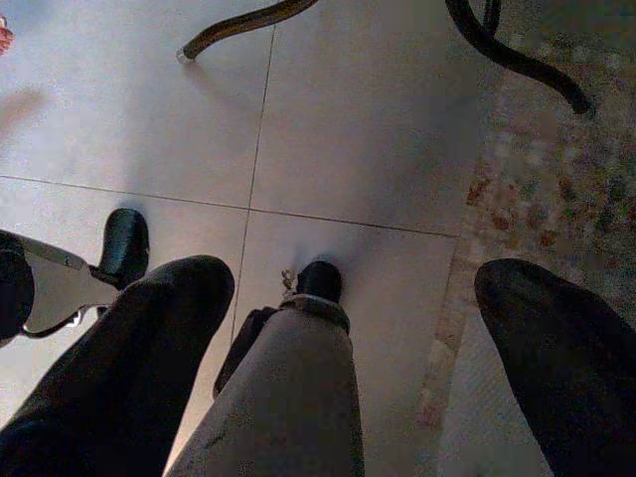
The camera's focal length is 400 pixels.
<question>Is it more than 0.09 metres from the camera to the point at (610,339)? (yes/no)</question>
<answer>No</answer>
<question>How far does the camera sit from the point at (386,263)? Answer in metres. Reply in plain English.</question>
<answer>By my estimate, the point at (386,263) is 0.638 metres from the camera.</answer>
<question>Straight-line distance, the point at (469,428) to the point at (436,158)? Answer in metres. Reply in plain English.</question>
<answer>The segment joining the point at (469,428) and the point at (436,158) has a length of 0.431 metres.</answer>
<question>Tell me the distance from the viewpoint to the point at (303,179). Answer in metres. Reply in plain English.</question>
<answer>Seen from the camera, the point at (303,179) lies at a depth of 0.633 metres.</answer>
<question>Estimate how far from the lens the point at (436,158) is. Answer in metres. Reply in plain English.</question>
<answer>Relative to the camera, the point at (436,158) sits at a depth of 0.634 metres.</answer>
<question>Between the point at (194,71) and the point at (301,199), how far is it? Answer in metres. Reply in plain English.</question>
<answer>In the real scene, the point at (301,199) and the point at (194,71) are separated by 0.262 metres, point to point.</answer>
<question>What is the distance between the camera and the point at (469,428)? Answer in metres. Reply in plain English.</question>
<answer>The depth of the point at (469,428) is 0.644 metres.</answer>
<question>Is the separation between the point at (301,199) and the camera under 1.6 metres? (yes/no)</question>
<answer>Yes</answer>
